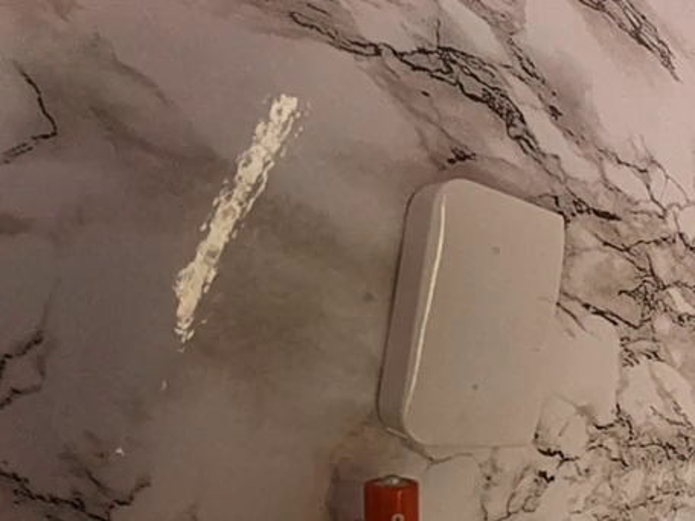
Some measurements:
Next, the distance between the small white rounded-rectangle plastic lid at column 477, row 285 and the orange battery at column 389, row 495.
Answer:
1.8 inches
I'm curious how long the small white rounded-rectangle plastic lid at column 477, row 285 is.
Answer:
2.1 inches
